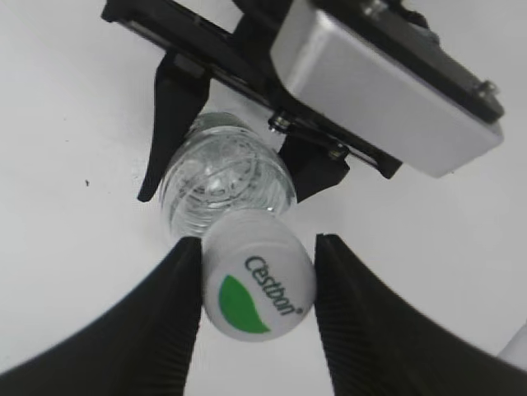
The separation between the fingertips and the cap measures 1.9 cm.
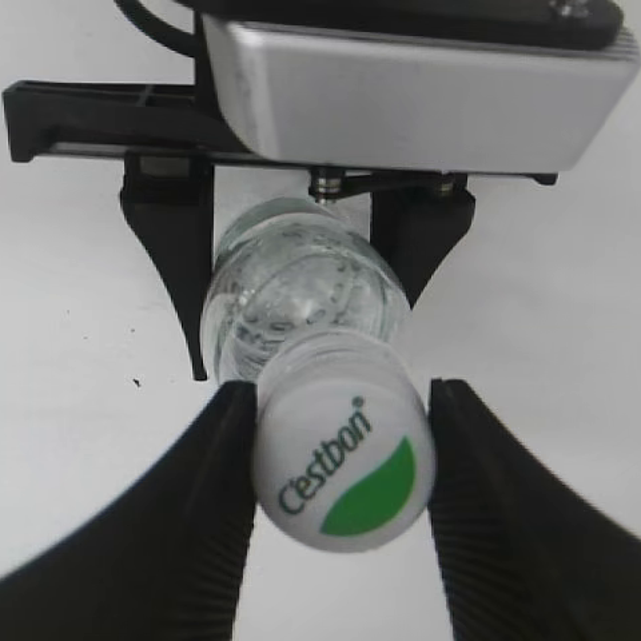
The separation between the fingertips and the round white screw cap seen at <341, 461> measures 1.5 cm.
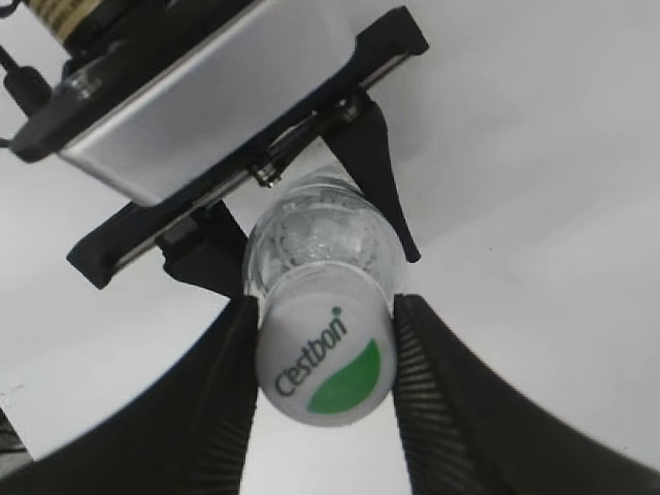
The separation between the fingertips and the cap seen at <328, 355> measures 1.6 cm.
